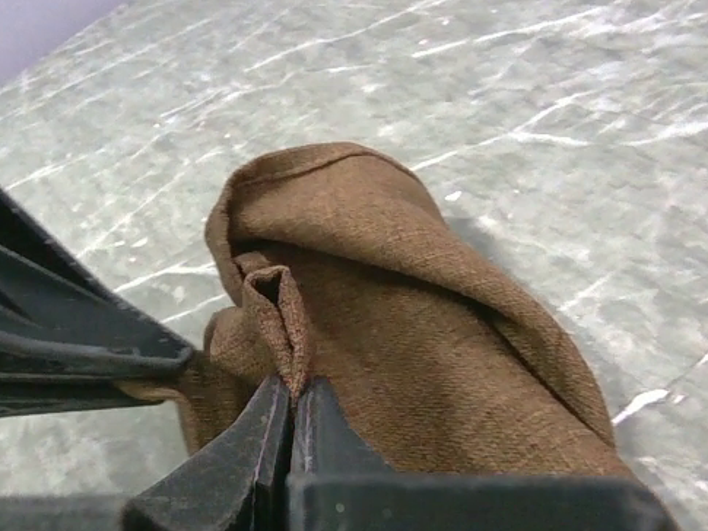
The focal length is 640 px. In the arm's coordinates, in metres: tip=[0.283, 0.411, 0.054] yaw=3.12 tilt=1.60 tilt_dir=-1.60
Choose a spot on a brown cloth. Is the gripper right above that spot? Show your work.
Brown cloth: at (377, 308)
Going straight down, the gripper lands at: (365, 468)
Error right in the picture ≈ 0.015 m
Error up in the picture ≈ 0.033 m
Picture right, in the arm's axes = (cos(yaw), sin(yaw)) = (cos(3.12), sin(3.12)) = (-1.000, 0.022)
Picture up, in the arm's axes = (-sin(yaw), cos(yaw)) = (-0.022, -1.000)
Move = error right * picture right + error up * picture up = 0.015 * (-1.000, 0.022) + 0.033 * (-0.022, -1.000) = (-0.016, -0.033) m
New position = tip + move = (0.283, 0.411) + (-0.016, -0.033) = (0.267, 0.378) m
Distance to move = sqrt((-0.016)^2 + (-0.033)^2) = 0.037 m
Lined up (within 0.02 m)? 0.037 >= 0.02, so no
